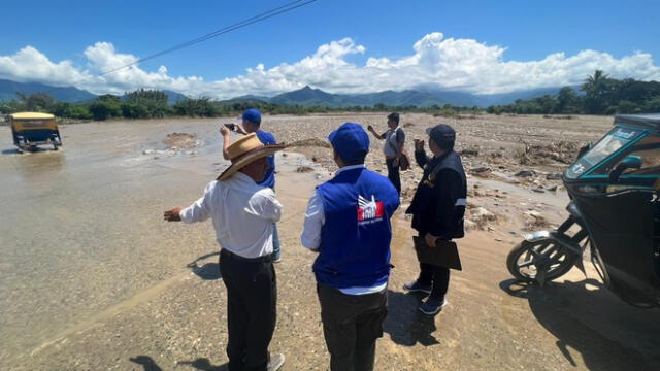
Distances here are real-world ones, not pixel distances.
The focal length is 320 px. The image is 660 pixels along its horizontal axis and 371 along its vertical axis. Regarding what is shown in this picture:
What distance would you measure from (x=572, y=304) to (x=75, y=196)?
1023 cm

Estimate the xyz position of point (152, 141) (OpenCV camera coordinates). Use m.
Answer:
(-11.16, -2.75, 20.34)

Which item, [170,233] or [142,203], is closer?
[170,233]

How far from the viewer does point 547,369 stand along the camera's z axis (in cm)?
279

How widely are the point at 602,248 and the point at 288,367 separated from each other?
309 cm

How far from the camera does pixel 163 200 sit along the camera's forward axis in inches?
306

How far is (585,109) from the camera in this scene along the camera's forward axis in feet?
185

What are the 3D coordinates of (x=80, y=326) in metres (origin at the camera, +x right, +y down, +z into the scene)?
(-2.57, 1.45, 3.35)

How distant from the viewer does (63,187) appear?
909 centimetres

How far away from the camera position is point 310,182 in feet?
30.5

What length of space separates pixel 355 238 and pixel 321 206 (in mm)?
276

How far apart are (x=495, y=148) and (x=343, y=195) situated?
587 inches

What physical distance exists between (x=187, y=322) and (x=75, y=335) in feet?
3.43

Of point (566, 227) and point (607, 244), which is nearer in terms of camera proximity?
point (607, 244)

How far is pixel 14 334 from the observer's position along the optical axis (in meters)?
3.24

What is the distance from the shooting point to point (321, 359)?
292cm

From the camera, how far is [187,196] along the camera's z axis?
26.8 ft

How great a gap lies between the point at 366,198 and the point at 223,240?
106cm

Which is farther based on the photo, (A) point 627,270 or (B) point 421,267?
(B) point 421,267

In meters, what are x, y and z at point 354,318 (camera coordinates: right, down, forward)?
(0.15, 0.84, 2.03)

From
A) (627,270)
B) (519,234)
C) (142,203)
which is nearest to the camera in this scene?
(627,270)

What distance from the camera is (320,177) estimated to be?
980 centimetres

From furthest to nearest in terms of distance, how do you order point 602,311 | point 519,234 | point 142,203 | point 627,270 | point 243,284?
point 142,203 > point 519,234 > point 602,311 > point 627,270 > point 243,284
